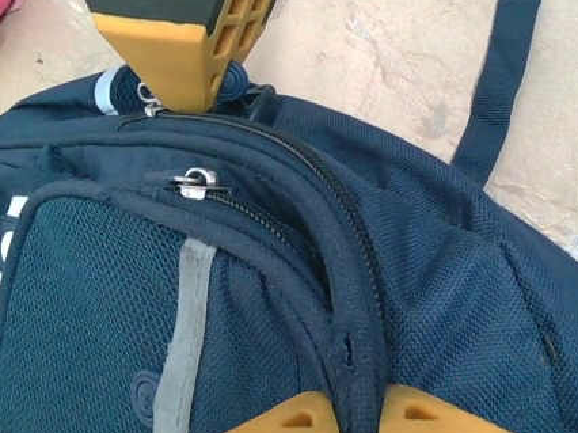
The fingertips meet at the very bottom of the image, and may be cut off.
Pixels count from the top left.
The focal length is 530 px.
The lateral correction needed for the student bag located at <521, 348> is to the right.
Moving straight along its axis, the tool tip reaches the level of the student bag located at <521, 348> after 0.021 meters.
